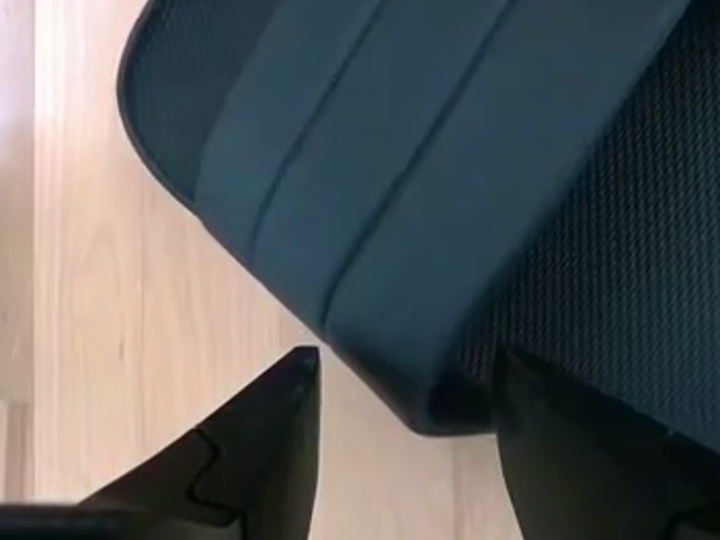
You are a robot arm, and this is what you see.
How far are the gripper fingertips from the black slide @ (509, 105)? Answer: 5 centimetres
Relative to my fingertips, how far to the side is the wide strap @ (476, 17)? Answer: 1 centimetre right
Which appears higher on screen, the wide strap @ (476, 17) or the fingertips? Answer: the wide strap @ (476, 17)
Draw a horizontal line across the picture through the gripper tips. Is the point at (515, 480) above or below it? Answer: below
